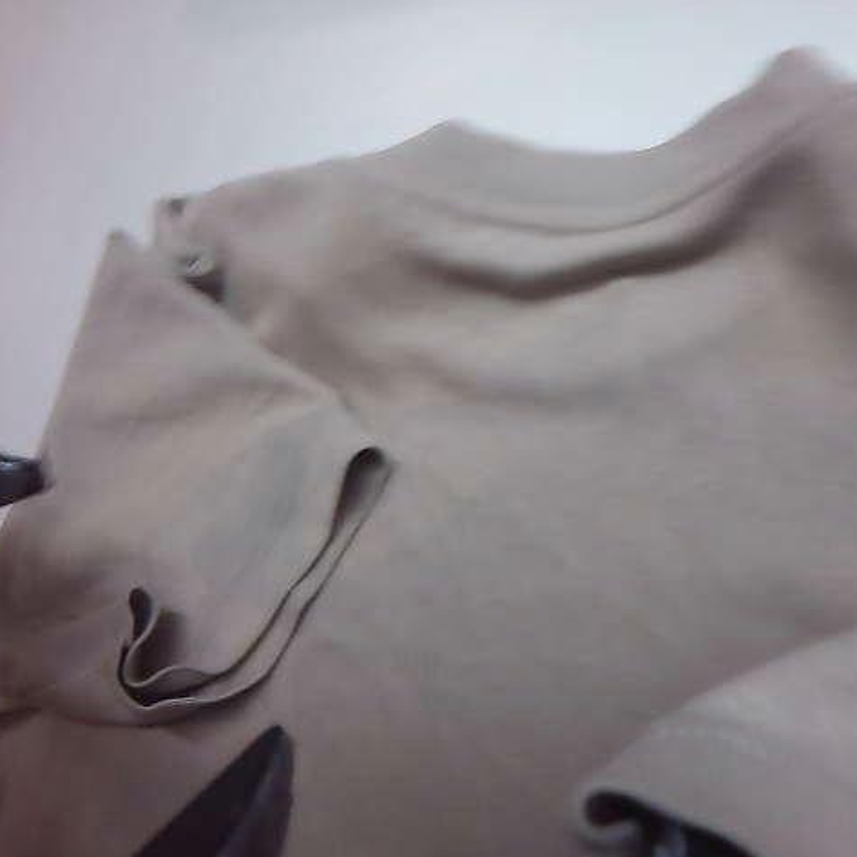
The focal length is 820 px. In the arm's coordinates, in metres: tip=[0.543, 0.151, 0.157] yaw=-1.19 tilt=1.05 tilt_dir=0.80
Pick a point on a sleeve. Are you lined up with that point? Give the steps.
Sleeve: at (227, 528)
Going straight down, the gripper lands at: (800, 758)
Error right in the image ≈ -0.197 m
Error up in the image ≈ 0.072 m
Image right, in the arm's axes = (cos(yaw), sin(yaw)) = (cos(-1.19), sin(-1.19)) = (0.372, -0.928)
Image up, in the arm's axes = (-sin(yaw), cos(yaw)) = (0.928, 0.372)
Move = error right × image right + error up × image up = -0.197 × (0.372, -0.928) + 0.072 × (0.928, 0.372) = (-0.006, 0.210) m
Goal = tip + move = (0.543, 0.151) + (-0.006, 0.210) = (0.537, 0.361) m
Distance to move = √((-0.006)² + 0.210²) = 0.210 m
Lined up (within 0.02 m)? 0.210 ≥ 0.02, so no
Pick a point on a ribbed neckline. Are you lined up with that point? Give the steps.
Ribbed neckline: at (589, 183)
Going straight down, the gripper lands at: (800, 758)
Error right in the image ≈ -0.047 m
Error up in the image ≈ 0.163 m
Image right, in the arm's axes = (cos(yaw), sin(yaw)) = (cos(-1.19), sin(-1.19)) = (0.372, -0.928)
Image up, in the arm's axes = (-sin(yaw), cos(yaw)) = (0.928, 0.372)
Move = error right × image right + error up × image up = -0.047 × (0.372, -0.928) + 0.163 × (0.928, 0.372) = (0.134, 0.104) m
Goal = tip + move = (0.543, 0.151) + (0.134, 0.104) = (0.677, 0.255) m
Distance to move = √(0.134² + 0.104²) = 0.170 m
Lined up (within 0.02 m)? 0.170 ≥ 0.02, so no
